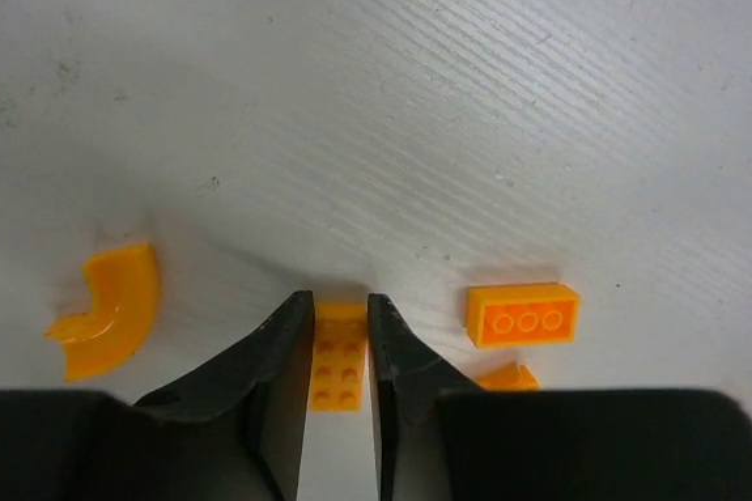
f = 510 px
Prompt: For this image, determine the depth of the orange brick @ (505, 314). In centimetres, please.
Response: 15.3 cm

Prompt: Could you tell me how long the orange brick @ (505, 314) is in the real world? In centimetres, please.
Response: 3.4 cm

Prompt: width of the orange brick @ (505, 314)? In centimetres, please.
Response: 1.8 cm

